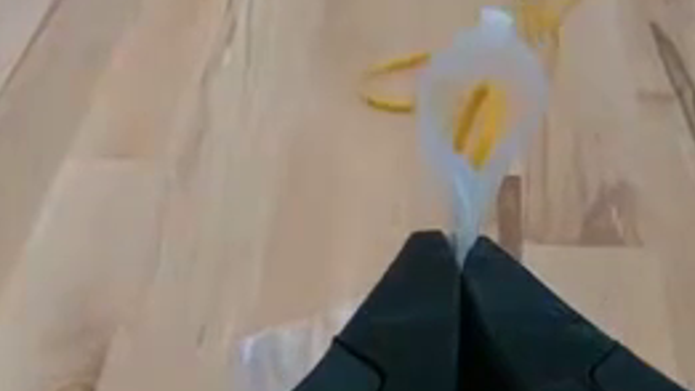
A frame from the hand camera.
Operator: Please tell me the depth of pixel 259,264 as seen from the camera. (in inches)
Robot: 12 in
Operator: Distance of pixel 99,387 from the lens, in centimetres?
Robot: 28 cm
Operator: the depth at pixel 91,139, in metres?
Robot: 0.35 m
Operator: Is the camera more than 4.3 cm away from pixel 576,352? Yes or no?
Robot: yes
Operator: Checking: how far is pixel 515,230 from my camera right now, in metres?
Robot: 0.30 m
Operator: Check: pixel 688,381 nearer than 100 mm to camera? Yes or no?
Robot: no
